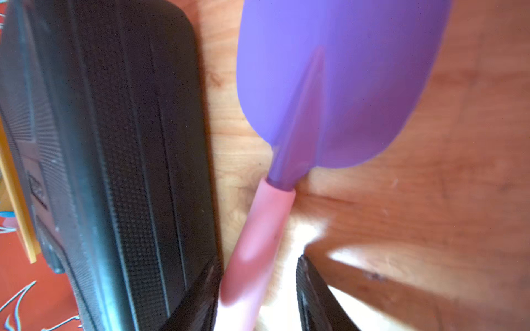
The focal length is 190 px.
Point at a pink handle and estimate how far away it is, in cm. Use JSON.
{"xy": [251, 263], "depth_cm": 8.2}
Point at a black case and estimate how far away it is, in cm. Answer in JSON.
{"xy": [102, 113], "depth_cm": 7.5}
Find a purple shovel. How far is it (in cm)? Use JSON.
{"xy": [335, 61], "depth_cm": 6.7}
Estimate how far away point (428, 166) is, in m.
0.061
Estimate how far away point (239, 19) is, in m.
0.089
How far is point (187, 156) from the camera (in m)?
0.106
